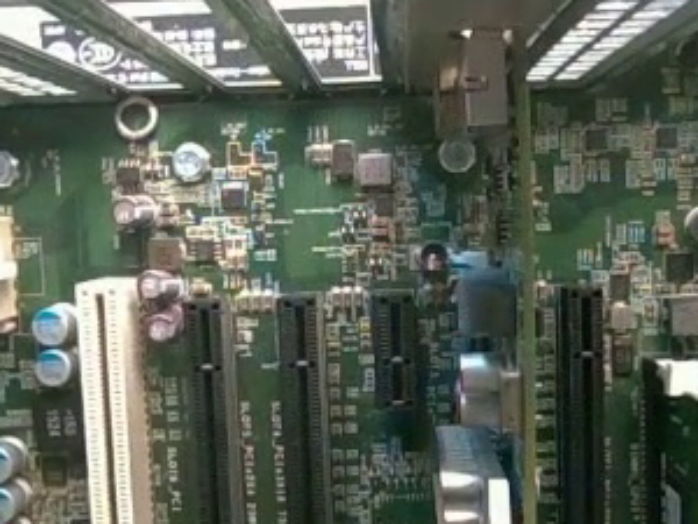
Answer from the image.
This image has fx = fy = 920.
The green motherboard @ (319,210) is at a depth of 21 cm.
In camera coordinates, the surface at (380,243) has a depth of 20 cm.
The camera is separated from the surface at (647,513) by 20 cm.
